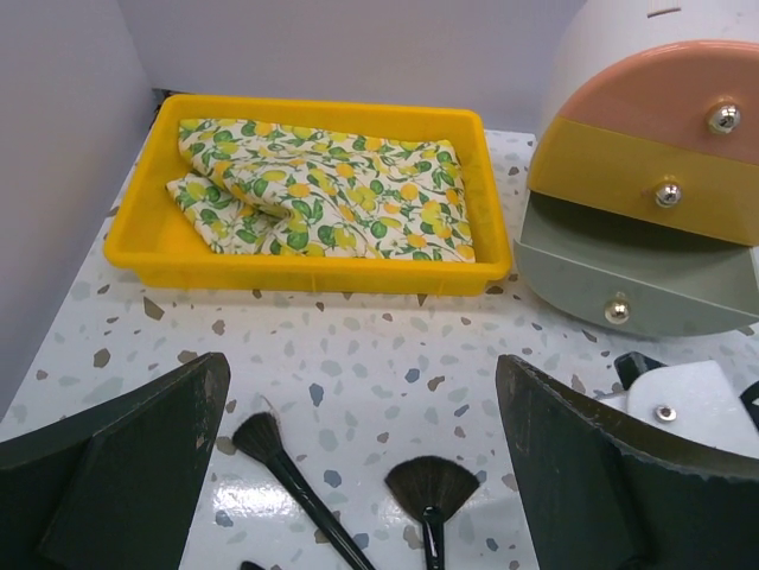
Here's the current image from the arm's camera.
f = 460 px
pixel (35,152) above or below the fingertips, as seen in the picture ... above
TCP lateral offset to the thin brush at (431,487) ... 43 millimetres right
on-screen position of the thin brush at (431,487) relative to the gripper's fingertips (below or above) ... below
